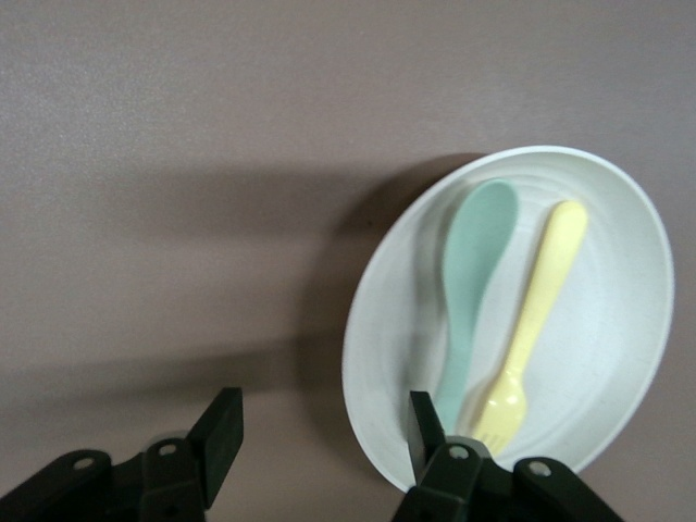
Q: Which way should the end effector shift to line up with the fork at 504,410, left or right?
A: right
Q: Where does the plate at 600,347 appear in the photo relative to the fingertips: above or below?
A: above
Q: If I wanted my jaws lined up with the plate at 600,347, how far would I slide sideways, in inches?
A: right by 6.6
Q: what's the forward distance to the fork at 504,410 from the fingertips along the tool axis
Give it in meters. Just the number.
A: 0.075
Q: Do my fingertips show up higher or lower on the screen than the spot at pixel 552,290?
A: lower
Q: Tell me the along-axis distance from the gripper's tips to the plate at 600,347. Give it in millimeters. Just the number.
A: 100
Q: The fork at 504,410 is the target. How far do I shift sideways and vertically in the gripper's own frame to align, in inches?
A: right by 3.9 and down by 1.1
